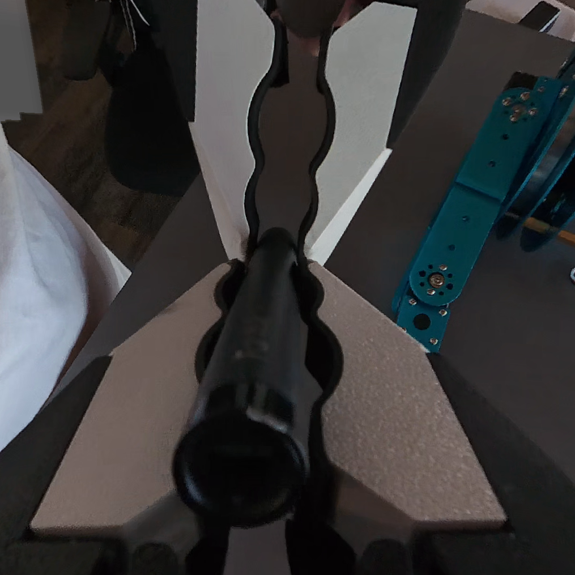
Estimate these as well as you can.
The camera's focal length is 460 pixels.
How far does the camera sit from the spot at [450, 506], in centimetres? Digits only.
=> 6.5
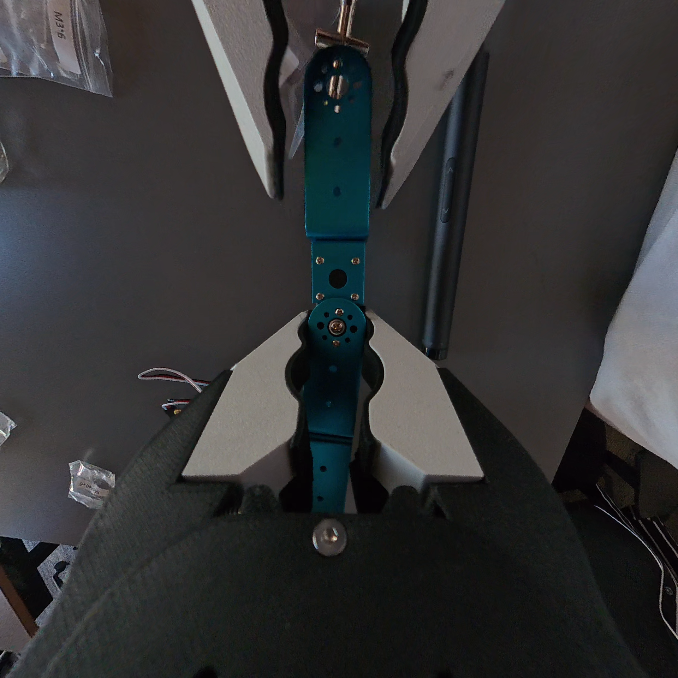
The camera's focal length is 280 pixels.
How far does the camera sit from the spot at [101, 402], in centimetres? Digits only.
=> 23.6
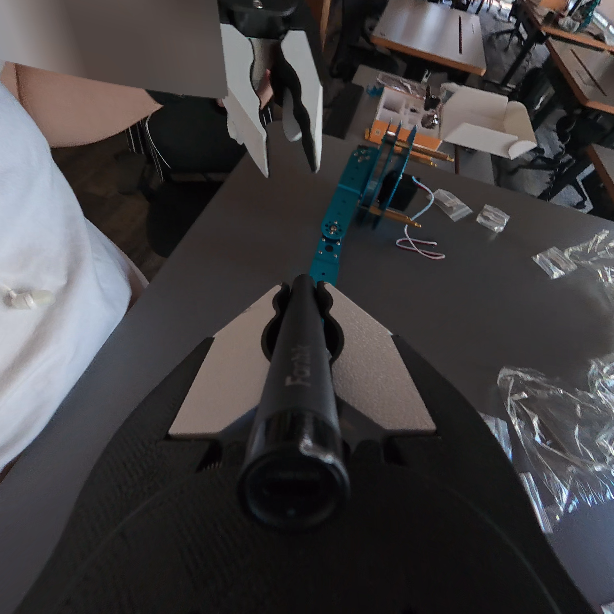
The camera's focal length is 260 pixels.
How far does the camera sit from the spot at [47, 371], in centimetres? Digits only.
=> 18.9
